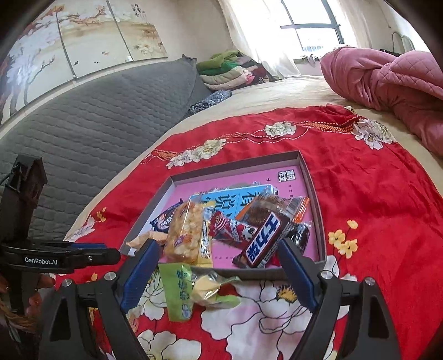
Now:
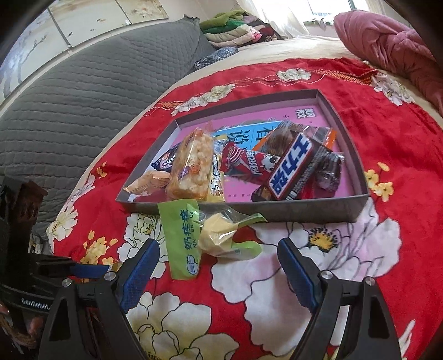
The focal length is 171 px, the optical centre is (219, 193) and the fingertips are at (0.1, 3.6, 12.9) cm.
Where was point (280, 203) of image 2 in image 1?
[252, 270]
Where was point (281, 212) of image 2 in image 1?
[255, 274]
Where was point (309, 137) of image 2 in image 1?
[282, 210]
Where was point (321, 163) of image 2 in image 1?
[288, 235]
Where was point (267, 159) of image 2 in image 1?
[246, 230]
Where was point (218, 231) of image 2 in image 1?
[206, 289]
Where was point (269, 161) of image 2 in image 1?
[248, 232]
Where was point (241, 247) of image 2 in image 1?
[223, 300]
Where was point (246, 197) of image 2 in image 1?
[229, 259]
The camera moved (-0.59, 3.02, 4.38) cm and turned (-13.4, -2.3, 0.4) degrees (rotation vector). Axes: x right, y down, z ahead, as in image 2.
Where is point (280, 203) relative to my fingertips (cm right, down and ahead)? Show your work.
Same point in image 1: (252, 270)
Lens distortion: small
Without the rotation = (252, 270) rotated by (13.4, 2.3, -0.4) degrees = (257, 226)
Shift in x = 257 - 280 = -23 px
Pixels from centre = 257 - 219 = 38 px
Depth = (focal length * move right - pixels from centre * move ahead) / shift = (171 * (-0.59) - 38 * 4.38) / (-23) = (-100.89 - 166.44) / (-23) = -267.33 / (-23) = 11.6 cm
Right of the camera ≈ 4.3 cm
Down from the camera ≈ 0.7 cm
Offset = (right, down, depth) - fingertips = (4.3, 0.7, 11.6) - (0.1, 3.6, 12.9) = (4.2, -2.9, -1.3) cm
Between the fingers? no
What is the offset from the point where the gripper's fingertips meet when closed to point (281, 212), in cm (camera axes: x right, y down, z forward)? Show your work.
Same point in image 1: (255, 274)
Lens distortion: large, but it mostly cancels out here
Without the rotation = (255, 274) rotated by (13.4, 2.3, -0.4) degrees = (260, 229)
Shift in x = 260 - 281 = -21 px
Pixels from centre = 260 - 219 = 41 px
Depth = (focal length * move right - pixels from centre * move ahead) / shift = (171 * (-0.59) - 41 * 4.38) / (-21) = (-100.89 - 179.58) / (-21) = -280.47 / (-21) = 13.4 cm
Right of the camera ≈ 5.1 cm
Down from the camera ≈ 1.5 cm
Offset = (right, down, depth) - fingertips = (5.1, 1.5, 13.4) - (0.1, 3.6, 12.9) = (5.0, -2.1, 0.5) cm
Between the fingers? no
